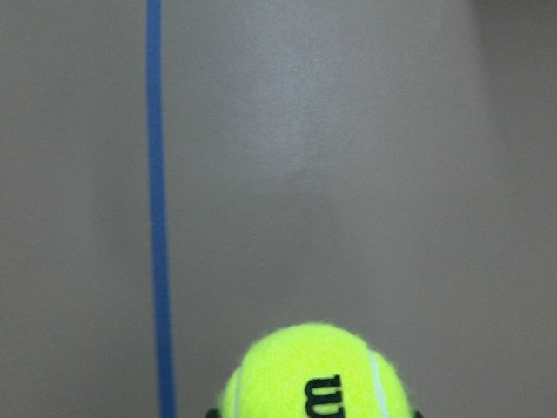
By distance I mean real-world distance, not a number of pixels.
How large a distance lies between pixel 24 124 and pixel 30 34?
6.7 cm

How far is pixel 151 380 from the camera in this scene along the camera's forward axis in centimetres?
24.0

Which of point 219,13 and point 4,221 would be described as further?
point 219,13

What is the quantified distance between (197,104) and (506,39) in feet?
0.762

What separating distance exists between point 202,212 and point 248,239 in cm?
3.5

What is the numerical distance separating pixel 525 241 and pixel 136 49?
295mm

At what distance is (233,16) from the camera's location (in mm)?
288

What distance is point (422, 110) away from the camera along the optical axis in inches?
11.09

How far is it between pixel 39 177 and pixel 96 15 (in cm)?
12.1

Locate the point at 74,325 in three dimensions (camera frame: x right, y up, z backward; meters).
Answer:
(-0.124, -0.072, -0.243)

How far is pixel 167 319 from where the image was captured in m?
0.246

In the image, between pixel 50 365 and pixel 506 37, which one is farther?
pixel 506 37

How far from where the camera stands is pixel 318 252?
0.258 meters

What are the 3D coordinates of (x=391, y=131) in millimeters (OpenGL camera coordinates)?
(78, 52, -277)

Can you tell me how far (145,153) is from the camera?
0.266 metres

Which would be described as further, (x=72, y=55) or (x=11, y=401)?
(x=72, y=55)

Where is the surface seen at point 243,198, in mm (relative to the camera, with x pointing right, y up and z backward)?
(-23, 6, -263)

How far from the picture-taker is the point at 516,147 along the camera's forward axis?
0.280m

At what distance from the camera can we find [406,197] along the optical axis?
268 mm

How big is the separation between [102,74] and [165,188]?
93 mm

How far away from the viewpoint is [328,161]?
27.1 cm
